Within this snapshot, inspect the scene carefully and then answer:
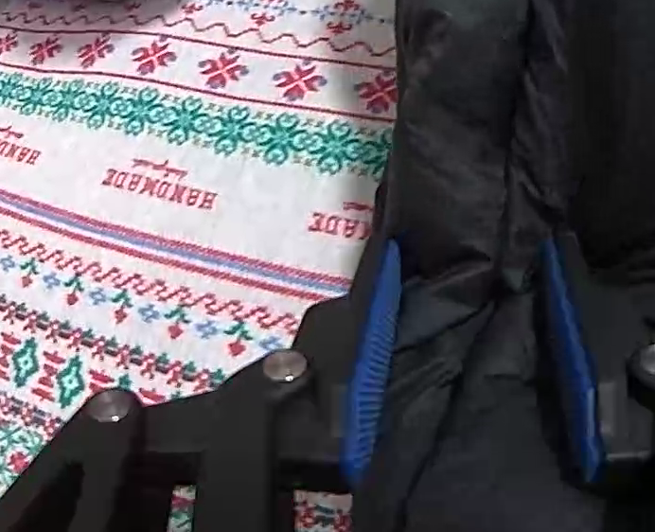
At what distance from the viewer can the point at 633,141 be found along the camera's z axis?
0.332 feet

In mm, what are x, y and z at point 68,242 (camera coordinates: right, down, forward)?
(-77, -2, 161)

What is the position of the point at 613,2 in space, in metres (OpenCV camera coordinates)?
(0.055, -0.050, 0.094)

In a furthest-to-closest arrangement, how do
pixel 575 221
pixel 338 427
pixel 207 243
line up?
pixel 207 243 > pixel 575 221 > pixel 338 427

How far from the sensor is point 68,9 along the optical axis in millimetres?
197

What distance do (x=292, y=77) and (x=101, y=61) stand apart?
0.236 feet

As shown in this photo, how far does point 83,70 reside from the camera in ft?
0.606

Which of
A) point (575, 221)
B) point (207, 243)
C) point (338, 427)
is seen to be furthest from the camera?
point (207, 243)

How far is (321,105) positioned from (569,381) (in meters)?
0.112

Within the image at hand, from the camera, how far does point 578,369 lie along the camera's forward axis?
0.263 feet

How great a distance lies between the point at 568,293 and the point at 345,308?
3.9cm

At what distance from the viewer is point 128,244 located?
159mm

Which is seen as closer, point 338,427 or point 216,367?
point 338,427

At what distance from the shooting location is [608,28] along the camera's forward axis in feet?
0.319

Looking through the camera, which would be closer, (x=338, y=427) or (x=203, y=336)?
(x=338, y=427)

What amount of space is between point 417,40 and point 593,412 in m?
0.081

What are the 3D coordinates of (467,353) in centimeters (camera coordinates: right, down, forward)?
(2.8, 1.9, 11.8)

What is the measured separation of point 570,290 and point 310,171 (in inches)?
3.31

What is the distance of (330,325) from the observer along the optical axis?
99 millimetres

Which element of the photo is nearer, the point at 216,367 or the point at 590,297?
the point at 590,297

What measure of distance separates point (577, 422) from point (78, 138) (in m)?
0.163

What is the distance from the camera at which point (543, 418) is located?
0.315 ft

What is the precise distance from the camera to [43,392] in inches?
5.77
